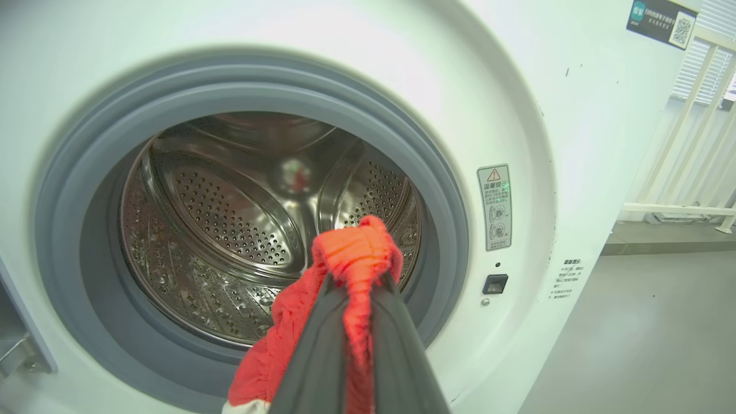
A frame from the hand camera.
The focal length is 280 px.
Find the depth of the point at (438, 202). Somewhere near 21.2 cm.
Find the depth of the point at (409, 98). Somewhere near 17.7 cm.
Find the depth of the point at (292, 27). Somewhere near 14.7 cm.
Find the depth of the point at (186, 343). Somewhere near 28.4 cm.
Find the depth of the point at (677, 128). Somewhere near 121.6 cm.
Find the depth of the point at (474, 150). Somewhere near 20.3 cm.
